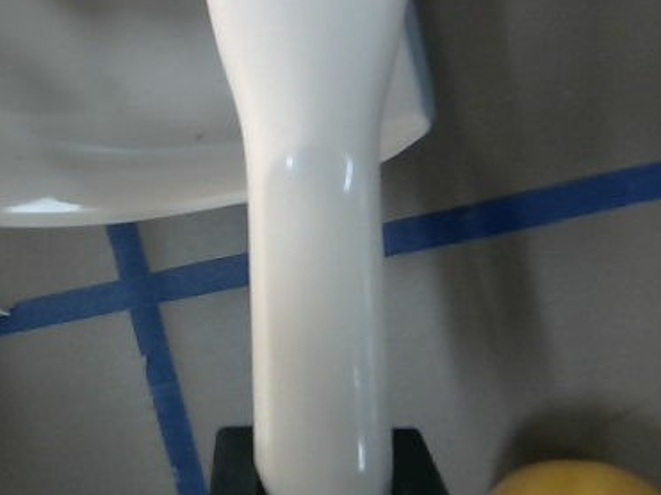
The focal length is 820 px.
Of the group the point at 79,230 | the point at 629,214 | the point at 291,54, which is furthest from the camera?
the point at 79,230

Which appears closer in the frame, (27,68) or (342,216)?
(342,216)

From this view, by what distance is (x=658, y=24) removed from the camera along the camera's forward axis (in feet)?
0.70

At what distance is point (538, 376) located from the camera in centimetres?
24.0

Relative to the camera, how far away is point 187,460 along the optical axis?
26.2 centimetres

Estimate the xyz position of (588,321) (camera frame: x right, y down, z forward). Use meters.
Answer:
(0.070, 0.020, 0.234)

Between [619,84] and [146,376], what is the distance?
0.526 ft

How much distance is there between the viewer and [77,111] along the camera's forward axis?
23.0 cm

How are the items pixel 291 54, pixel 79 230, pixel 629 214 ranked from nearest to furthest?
pixel 291 54, pixel 629 214, pixel 79 230

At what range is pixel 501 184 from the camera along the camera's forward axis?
0.23 metres

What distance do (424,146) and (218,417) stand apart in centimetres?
10.4

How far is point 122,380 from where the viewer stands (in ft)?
0.84

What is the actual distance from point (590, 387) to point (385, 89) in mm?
124

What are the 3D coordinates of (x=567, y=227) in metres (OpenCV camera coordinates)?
(0.064, -0.006, 0.229)

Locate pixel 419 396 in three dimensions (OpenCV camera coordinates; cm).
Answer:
(2.6, 4.3, 24.7)

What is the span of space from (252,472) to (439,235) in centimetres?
10.9

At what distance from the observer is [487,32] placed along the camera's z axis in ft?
0.71

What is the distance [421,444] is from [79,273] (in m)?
0.14

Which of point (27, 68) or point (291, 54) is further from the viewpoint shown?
point (27, 68)

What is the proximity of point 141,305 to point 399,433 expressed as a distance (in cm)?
11.6

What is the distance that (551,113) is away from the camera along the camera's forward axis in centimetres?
22.1

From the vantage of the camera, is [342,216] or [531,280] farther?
[531,280]

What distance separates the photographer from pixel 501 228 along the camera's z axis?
0.757 ft
